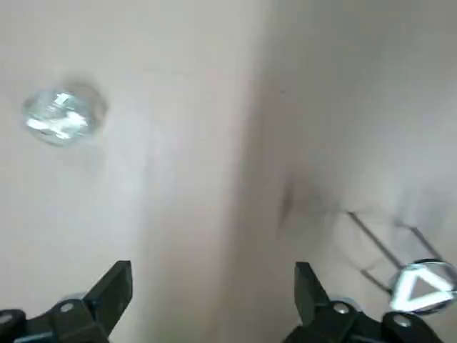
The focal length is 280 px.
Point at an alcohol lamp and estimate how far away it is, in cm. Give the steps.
Pixel: (61, 118)
Endpoints: (24, 120), (95, 113)
Apparent size = sqrt((95 - 24)^2 + (120 - 113)^2) = 71 px
Actual size: about 10.7 cm
Depth = focal length * actual size / apparent size = 280 * 10.7 / 71 = 42.2 cm
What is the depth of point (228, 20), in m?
0.368
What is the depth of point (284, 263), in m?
0.470
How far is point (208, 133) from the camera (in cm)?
40.9
